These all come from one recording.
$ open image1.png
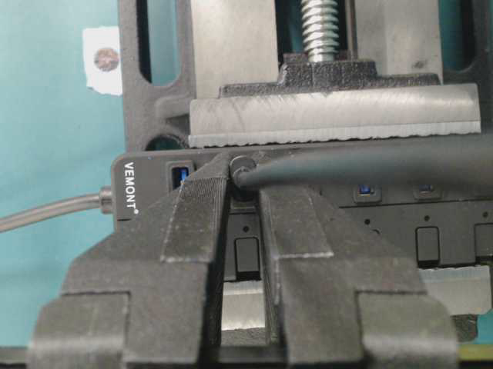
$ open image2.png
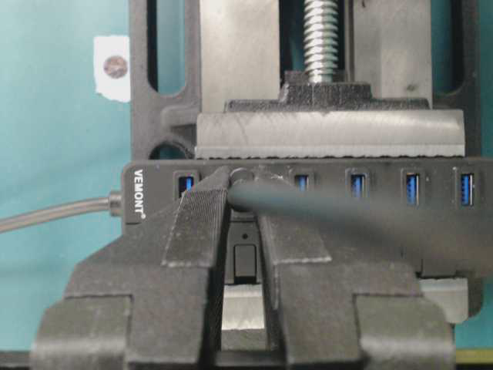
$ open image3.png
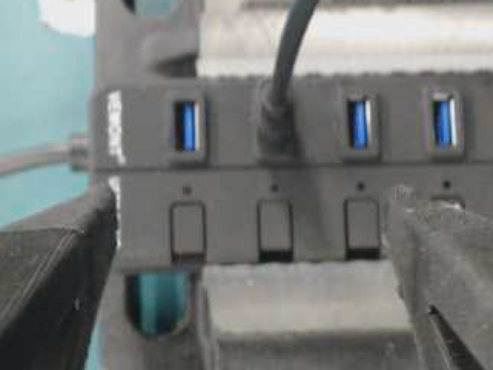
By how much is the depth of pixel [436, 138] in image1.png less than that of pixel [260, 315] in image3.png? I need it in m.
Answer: 0.06 meters.
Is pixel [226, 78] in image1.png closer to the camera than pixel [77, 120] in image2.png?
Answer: Yes.
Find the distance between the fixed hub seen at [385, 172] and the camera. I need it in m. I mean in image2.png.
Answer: Roughly 0.18 meters.
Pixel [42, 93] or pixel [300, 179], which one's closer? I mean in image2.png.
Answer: Pixel [300, 179].
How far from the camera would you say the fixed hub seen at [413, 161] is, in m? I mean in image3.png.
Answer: Roughly 0.24 meters.
